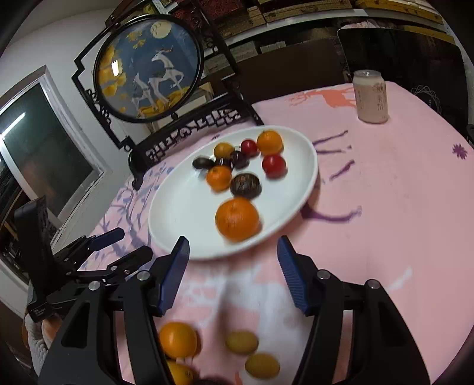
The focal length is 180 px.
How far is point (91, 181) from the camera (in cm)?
108.2
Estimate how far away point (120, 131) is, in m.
1.178
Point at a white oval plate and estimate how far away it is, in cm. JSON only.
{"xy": [185, 205], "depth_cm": 28.7}
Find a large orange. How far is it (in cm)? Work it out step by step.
Position in the image: (237, 219)
Endpoints: (218, 229), (256, 209)
Span in the image = √((256 - 218)² + (229 - 209)²) = 43 px
Real span ≈ 4.4 cm
Distance = focal length · real span / span in the image = 180 · 4.4 / 43 = 18.4 cm
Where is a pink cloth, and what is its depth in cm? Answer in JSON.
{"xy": [389, 210], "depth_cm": 13.6}
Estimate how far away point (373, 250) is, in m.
0.123
